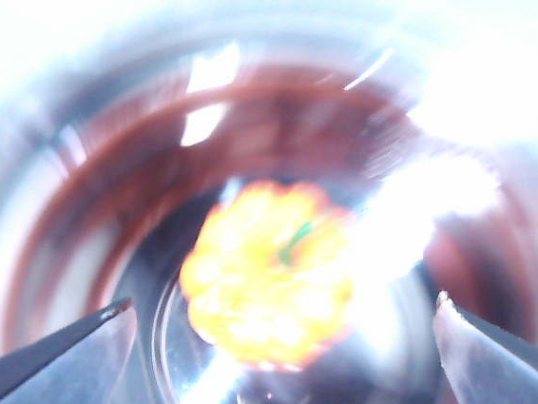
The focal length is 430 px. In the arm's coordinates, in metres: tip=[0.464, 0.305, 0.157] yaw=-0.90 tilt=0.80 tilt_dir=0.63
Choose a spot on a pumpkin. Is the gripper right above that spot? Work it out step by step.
Pumpkin: at (264, 276)
Going straight down, the gripper lands at: (280, 332)
Error right in the picture ≈ -0.007 m
Error up in the picture ≈ 0.022 m
Picture right, in the arm's axes = (cos(yaw), sin(yaw)) = (cos(-0.90), sin(-0.90)) = (0.622, -0.783)
Picture up, in the arm's axes = (-sin(yaw), cos(yaw)) = (0.783, 0.622)
Move = error right × picture right + error up × picture up = -0.007 × (0.622, -0.783) + 0.022 × (0.783, 0.622) = (0.013, 0.019) m
Target = tip + move = (0.464, 0.305) + (0.013, 0.019) = (0.477, 0.324) m
Distance to move = √(0.013² + 0.019²) = 0.023 m
Lined up (within 0.02 m)? 0.023 ≥ 0.02, so no
